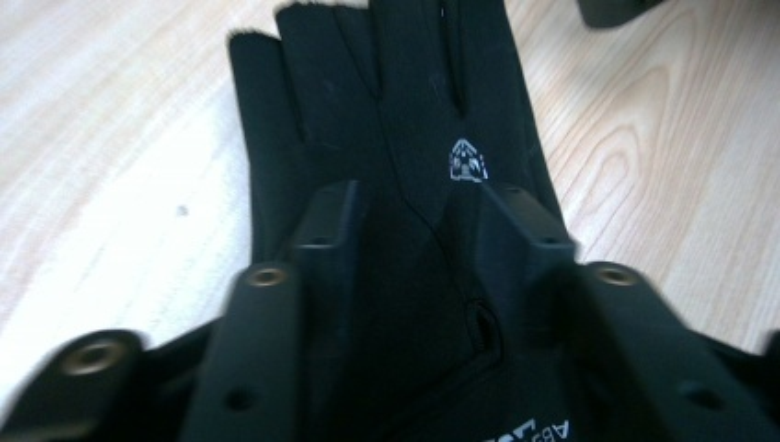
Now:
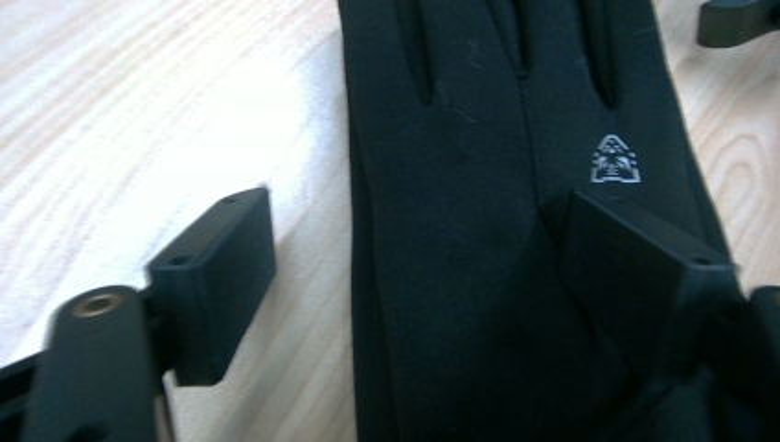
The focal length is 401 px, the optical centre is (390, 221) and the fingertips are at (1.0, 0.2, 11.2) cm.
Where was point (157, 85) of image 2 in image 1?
[94, 130]
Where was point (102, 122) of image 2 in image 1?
[49, 165]
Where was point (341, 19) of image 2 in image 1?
[232, 71]
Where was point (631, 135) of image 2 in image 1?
[479, 139]
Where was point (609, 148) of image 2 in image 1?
[461, 151]
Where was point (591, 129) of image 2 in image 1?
[443, 137]
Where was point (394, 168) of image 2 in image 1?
[283, 190]
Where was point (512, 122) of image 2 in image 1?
[372, 140]
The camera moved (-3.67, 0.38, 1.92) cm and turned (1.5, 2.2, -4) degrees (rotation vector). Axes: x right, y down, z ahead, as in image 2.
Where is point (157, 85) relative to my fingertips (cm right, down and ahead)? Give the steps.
In image 1: (94, 130)
Lens distortion: small
Without the rotation = (94, 130) rotated by (-1.5, -2.2, 4) degrees = (78, 117)
Parallax in x = 78 − 157 = -79 px
Pixels from centre = 78 − 390 = -312 px
Depth = (focal length × move right − pixels from centre × move ahead) ÷ parallax = (401 × (-3.67) − (-312) × 1.92) ÷ (-79) = (-1471.67 − (-599.04)) ÷ (-79) = -872.63 ÷ (-79) = 11.0 cm
Right of the camera = (x − centre x) × depth ÷ focal length = (157 − 390) × 11.0 ÷ 401 = -6.4 cm
Down from the camera = (y − centre y) × depth ÷ focal length = (85 − 221) × 11.0 ÷ 401 = -3.7 cm
Offset = (right, down, depth) − fingertips = (-6.4, -3.7, 11.0) − (1.0, 0.2, 11.2) = (-7.4, -3.9, -0.2) cm
Would the fingertips close on that exact spot? no
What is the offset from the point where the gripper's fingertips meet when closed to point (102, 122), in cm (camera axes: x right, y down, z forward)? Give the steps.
In image 1: (49, 165)
Lens distortion: small
Without the rotation = (49, 165) rotated by (-1.5, -2.2, 4) degrees = (28, 149)
Parallax in x = 28 − 102 = -74 px
Pixels from centre = 28 − 390 = -362 px
Depth = (focal length × move right − pixels from centre × move ahead) ÷ parallax = (401 × (-3.67) − (-362) × 1.92) ÷ (-74) = (-1471.67 − (-695.04)) ÷ (-74) = -776.63 ÷ (-74) = 10.5 cm
Right of the camera = (x − centre x) × depth ÷ focal length = (102 − 390) × 10.5 ÷ 401 = -7.5 cm
Down from the camera = (y − centre y) × depth ÷ focal length = (122 − 221) × 10.5 ÷ 401 = -2.6 cm
Offset = (right, down, depth) − fingertips = (-7.5, -2.6, 10.5) − (1.0, 0.2, 11.2) = (-8.5, -2.8, -0.7) cm
Would the fingertips close on that exact spot? no
